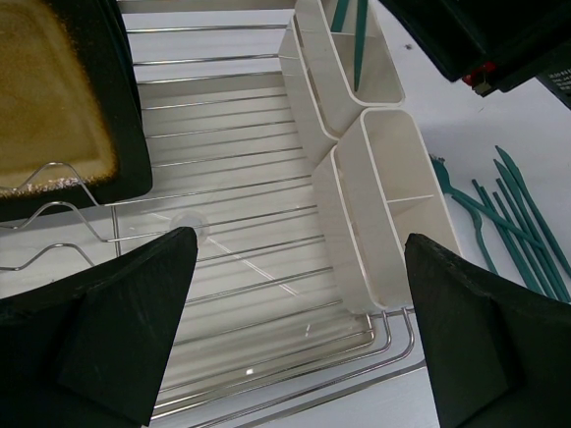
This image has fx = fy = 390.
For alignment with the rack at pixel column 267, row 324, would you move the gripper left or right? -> Left
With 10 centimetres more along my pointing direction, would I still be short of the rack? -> Nope
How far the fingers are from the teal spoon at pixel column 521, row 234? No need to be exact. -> 40 centimetres
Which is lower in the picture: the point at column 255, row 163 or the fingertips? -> The fingertips
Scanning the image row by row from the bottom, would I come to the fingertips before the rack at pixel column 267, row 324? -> Nope
